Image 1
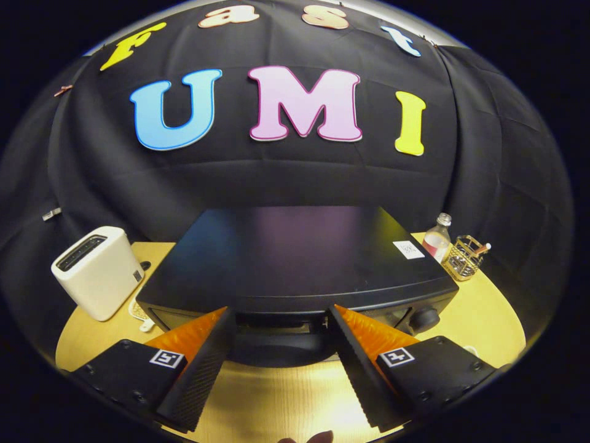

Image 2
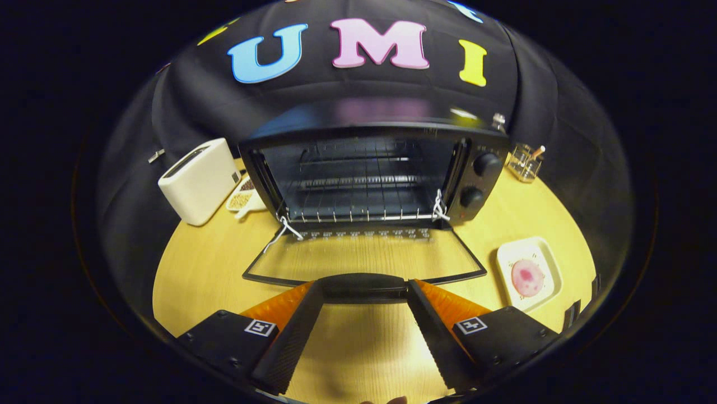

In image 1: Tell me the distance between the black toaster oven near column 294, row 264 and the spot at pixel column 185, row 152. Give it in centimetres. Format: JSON {"result_cm": 55.8}
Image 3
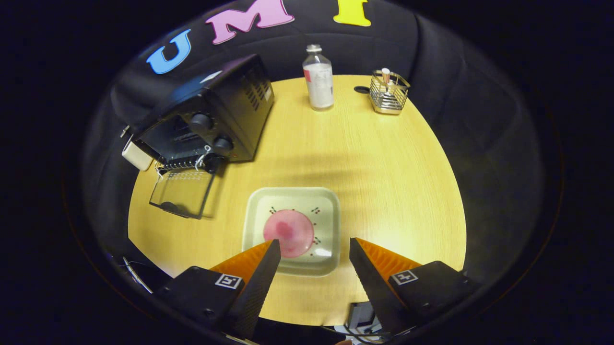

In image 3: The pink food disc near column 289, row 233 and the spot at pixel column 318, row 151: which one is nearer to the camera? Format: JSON {"result": "pink food disc near column 289, row 233"}
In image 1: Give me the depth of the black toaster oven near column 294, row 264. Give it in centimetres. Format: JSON {"result_cm": 19.5}
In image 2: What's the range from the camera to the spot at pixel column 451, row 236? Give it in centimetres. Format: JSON {"result_cm": 28.7}
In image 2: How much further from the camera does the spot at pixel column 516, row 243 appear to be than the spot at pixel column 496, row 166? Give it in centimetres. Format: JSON {"result_cm": 6.1}
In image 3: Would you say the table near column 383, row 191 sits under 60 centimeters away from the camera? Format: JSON {"result": true}
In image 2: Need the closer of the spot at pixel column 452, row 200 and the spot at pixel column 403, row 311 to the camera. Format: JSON {"result": "spot at pixel column 403, row 311"}
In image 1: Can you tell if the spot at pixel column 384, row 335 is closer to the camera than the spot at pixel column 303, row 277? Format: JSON {"result": true}
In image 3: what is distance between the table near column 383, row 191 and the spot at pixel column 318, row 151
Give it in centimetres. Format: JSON {"result_cm": 14.6}
